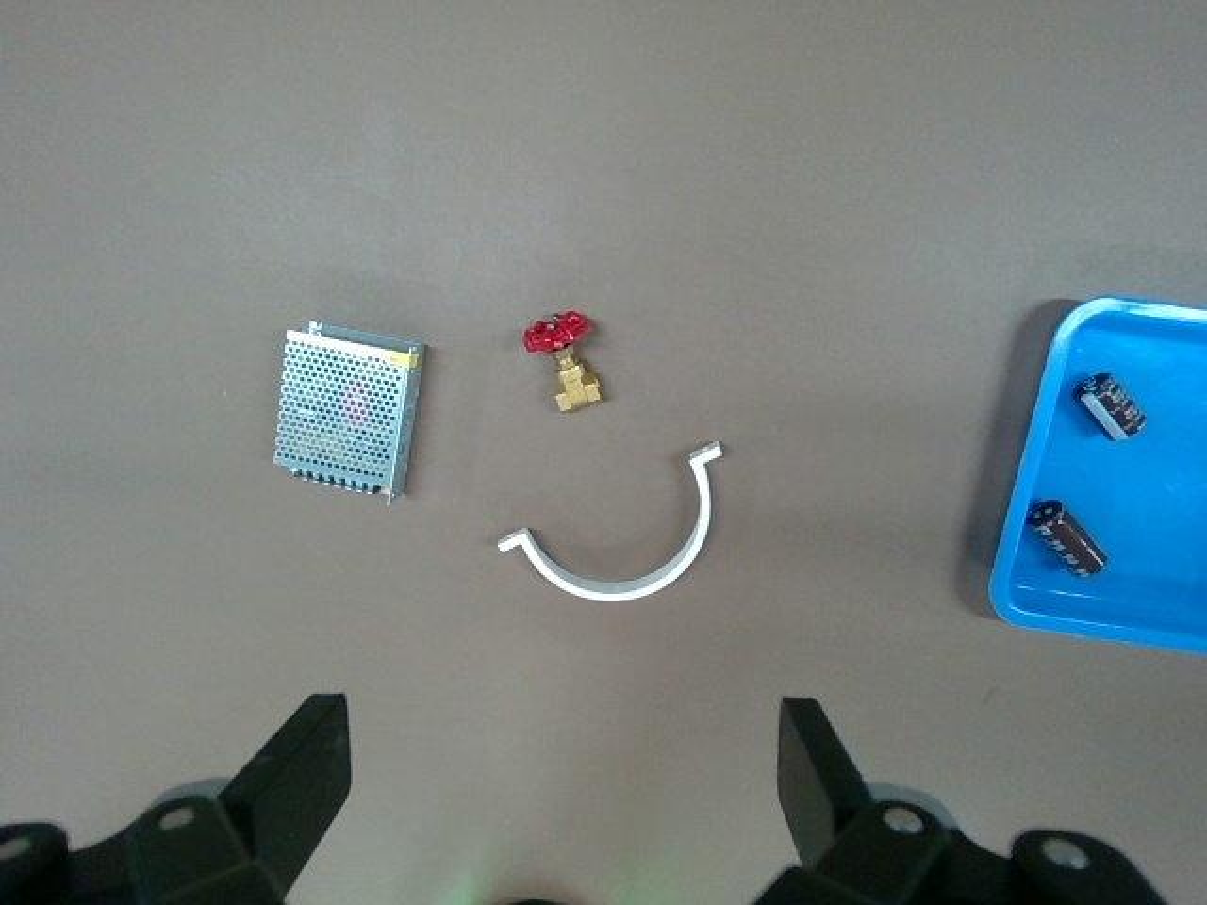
What is the distance between the camera and the tray in millimeters?
Answer:
Roughly 584 mm.
For my lab report, what is the width of the perforated metal box in millimeters?
Answer:
Roughly 108 mm.
How far are the white curved clip at column 613, row 592 and the tray at column 1138, row 489 from each other in millimeters?
Answer:
Roughly 432 mm.
